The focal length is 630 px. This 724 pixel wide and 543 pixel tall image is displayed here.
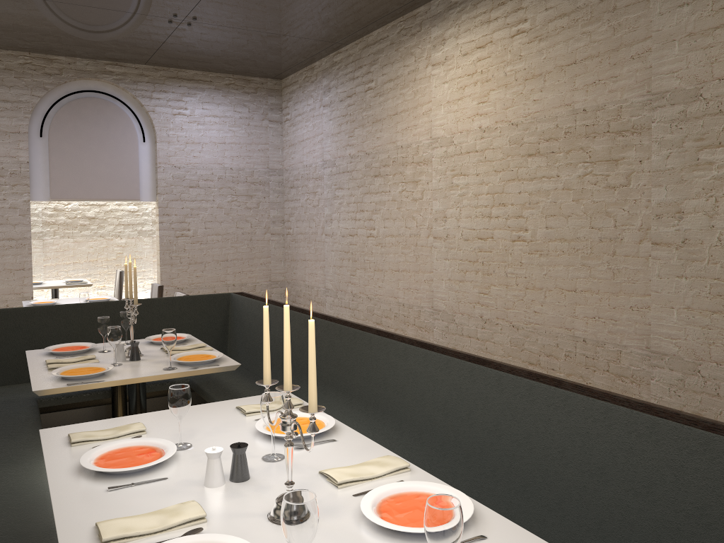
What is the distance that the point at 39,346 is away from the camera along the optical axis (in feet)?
15.3

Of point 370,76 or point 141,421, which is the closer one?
point 141,421

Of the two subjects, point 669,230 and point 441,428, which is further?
point 669,230

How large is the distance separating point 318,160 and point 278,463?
22.9 ft

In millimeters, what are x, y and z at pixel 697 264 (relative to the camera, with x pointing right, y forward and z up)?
(2172, 4055, -126)

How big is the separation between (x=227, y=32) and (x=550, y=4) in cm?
394

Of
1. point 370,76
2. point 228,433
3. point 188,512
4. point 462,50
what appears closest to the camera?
point 188,512

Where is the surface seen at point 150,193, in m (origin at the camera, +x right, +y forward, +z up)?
(-3.08, 9.10, 0.75)

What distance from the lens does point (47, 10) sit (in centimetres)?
660

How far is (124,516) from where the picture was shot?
1797mm

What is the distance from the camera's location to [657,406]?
205 centimetres

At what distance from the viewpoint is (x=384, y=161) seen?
7.33 meters

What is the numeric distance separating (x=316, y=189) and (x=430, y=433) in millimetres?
6401

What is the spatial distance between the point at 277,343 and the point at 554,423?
2.57 meters

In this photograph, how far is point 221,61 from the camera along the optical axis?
345 inches

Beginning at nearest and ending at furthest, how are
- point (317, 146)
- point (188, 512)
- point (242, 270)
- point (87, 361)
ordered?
point (188, 512)
point (87, 361)
point (317, 146)
point (242, 270)

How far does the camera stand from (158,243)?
29.8 ft

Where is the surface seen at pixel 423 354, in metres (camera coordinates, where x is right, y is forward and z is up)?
(0.29, 2.91, -0.51)

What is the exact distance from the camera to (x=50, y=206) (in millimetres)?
9674

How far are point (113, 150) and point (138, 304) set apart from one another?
562cm

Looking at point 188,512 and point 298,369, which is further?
point 298,369

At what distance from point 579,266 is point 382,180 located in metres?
3.04

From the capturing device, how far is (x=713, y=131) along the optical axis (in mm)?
3938
